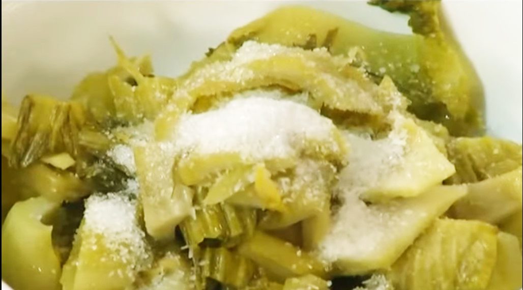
distance from camera to the yellow-green vegetable piece at (384, 57)? (in meters) Number only.
0.330
How far off is the point at (170, 165) from whoever took this picture? (in meters) Number only.
0.278
What's the depth to the yellowish vegetable chunk at (383, 229)? (in meters) Number only.
0.277
So how far away from us is the point at (65, 147) in this picture? (in meters) Number only.
0.304
Measure how much further back the point at (83, 30) is relative to the point at (305, 169). (in meters) Number only.
0.060
what's the real distance the yellowish vegetable chunk at (383, 229) to the yellow-green vegetable piece at (384, 57)
(in meters) Number only.
0.070
